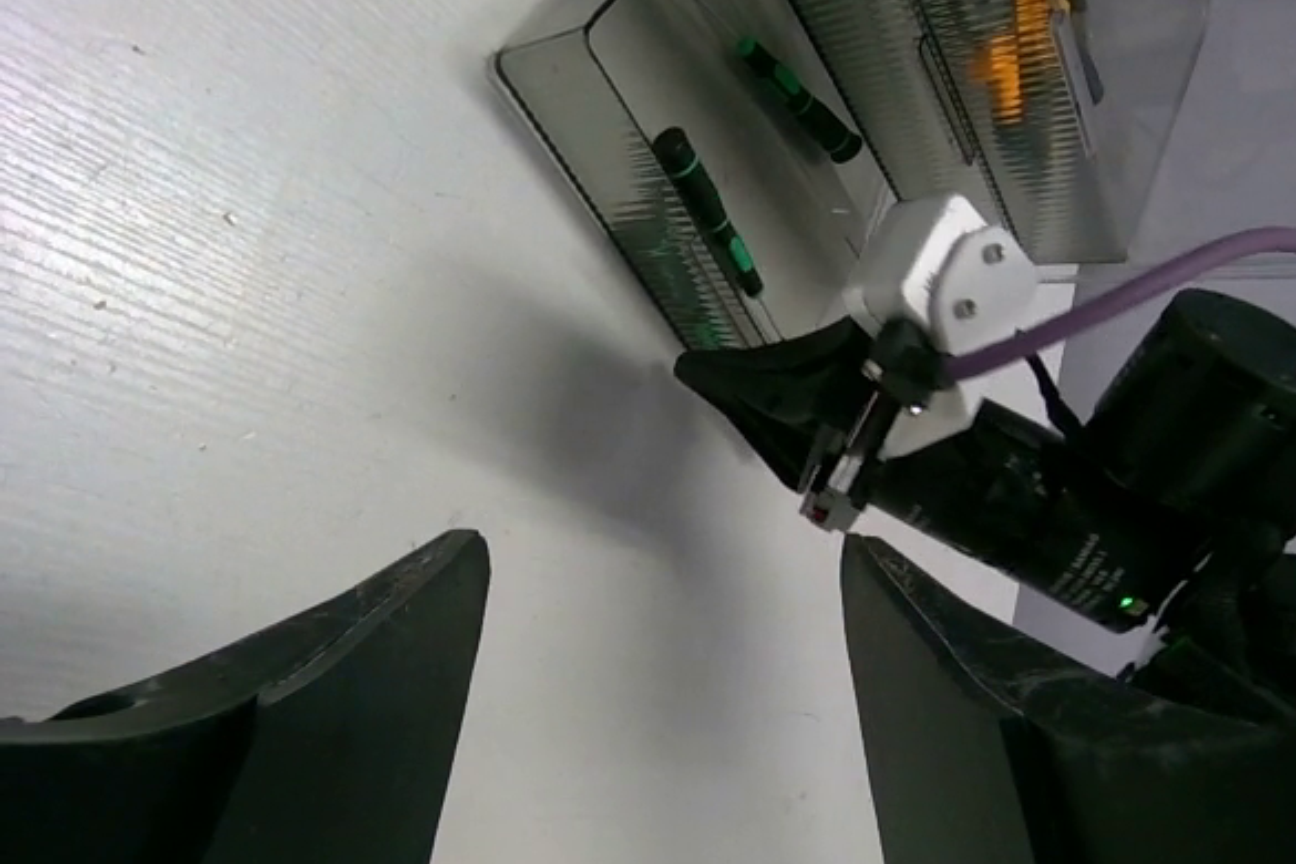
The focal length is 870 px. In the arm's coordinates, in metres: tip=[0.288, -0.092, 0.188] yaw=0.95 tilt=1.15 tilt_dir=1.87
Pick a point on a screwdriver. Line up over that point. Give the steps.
Screwdriver: pixel (687, 171)
Going straight down, the gripper lands at: (203, 485)
Error right in the picture ≈ 0.144 m
Error up in the picture ≈ 0.109 m
Picture right, in the arm's axes = (cos(yaw), sin(yaw)) = (cos(0.95), sin(0.95)) = (0.582, 0.813)
Picture up, in the arm's axes = (-sin(yaw), cos(yaw)) = (-0.813, 0.582)
Move = error right · picture right + error up · picture up = 0.144 · (0.582, 0.813) + 0.109 · (-0.813, 0.582) = (-0.005, 0.181) m
Target = tip + move = (0.288, -0.092) + (-0.005, 0.181) = (0.283, 0.089) m
Distance to move = √((-0.005)² + 0.181²) = 0.181 m
Already lined up (within 0.02 m)? 0.181 ≥ 0.02, so no
